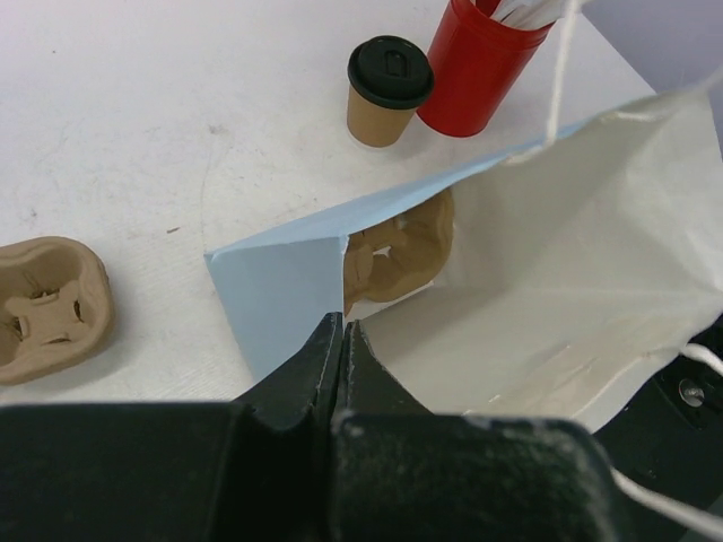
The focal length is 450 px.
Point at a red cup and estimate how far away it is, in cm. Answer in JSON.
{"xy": [478, 55], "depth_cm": 44.5}
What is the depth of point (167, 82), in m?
0.496
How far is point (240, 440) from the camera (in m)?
0.038
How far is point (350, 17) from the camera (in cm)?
59.5
